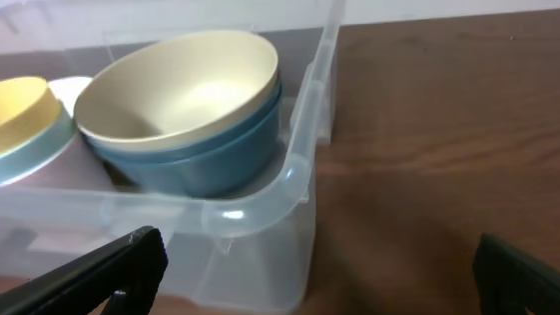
Q: Please report the distance between the lens and the blue bowl near <212, 173>.
A: 24.1 centimeters.
Q: is it lined up with the blue bowl near <212, 173> within 4.3 centimeters or not
A: no
Q: Does the extended centerline of the gripper come within 4 centimeters of the container near <256, 256>?
A: no
